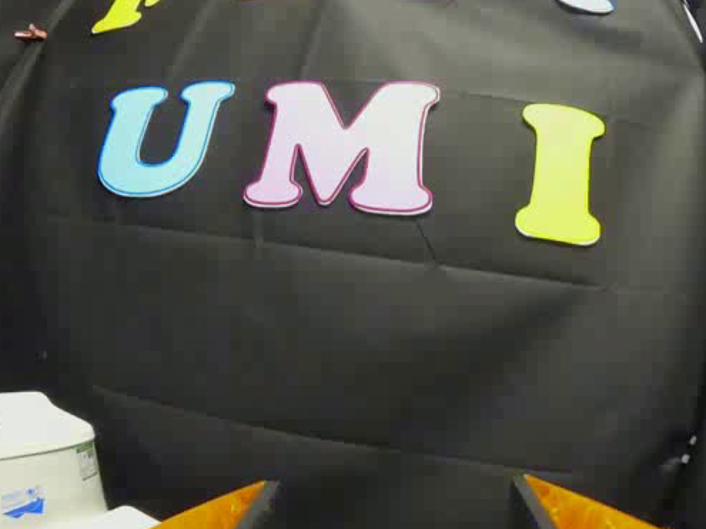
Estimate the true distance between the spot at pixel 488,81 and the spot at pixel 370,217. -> The segment joining the spot at pixel 488,81 and the spot at pixel 370,217 has a length of 38 cm.
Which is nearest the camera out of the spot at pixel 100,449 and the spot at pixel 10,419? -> Between the spot at pixel 10,419 and the spot at pixel 100,449, the nearer to the camera turns out to be the spot at pixel 10,419.
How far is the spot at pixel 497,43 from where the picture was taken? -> The distance from the camera to the spot at pixel 497,43 comes out to 82 cm.
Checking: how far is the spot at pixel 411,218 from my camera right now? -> The z-distance from the camera to the spot at pixel 411,218 is 78 cm.
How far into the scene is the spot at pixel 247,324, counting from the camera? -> The camera depth at the spot at pixel 247,324 is 80 cm.
